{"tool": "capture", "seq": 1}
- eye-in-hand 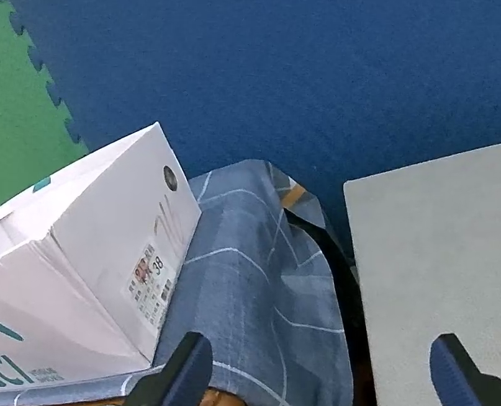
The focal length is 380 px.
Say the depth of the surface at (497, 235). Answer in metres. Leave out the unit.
0.256

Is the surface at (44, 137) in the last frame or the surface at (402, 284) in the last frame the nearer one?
surface at (402, 284) in the last frame

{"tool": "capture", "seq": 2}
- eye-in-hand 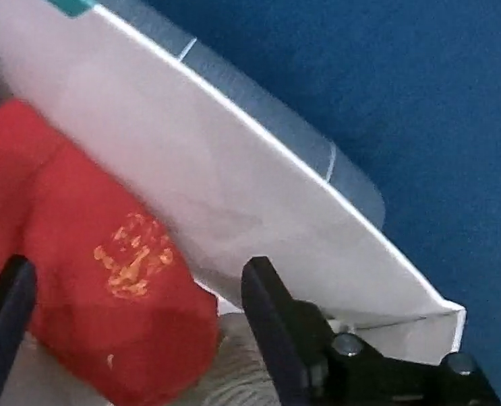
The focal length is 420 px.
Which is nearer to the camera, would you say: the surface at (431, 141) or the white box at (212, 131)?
white box at (212, 131)

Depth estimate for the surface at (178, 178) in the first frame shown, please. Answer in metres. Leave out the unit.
0.399

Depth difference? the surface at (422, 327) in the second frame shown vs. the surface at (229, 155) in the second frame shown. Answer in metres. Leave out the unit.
0.026

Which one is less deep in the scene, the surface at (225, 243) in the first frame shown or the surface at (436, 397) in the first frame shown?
surface at (436, 397) in the first frame shown

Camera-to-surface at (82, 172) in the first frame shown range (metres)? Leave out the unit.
0.421

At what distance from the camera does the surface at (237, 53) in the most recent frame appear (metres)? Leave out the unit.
0.317

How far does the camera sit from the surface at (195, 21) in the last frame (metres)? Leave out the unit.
0.306

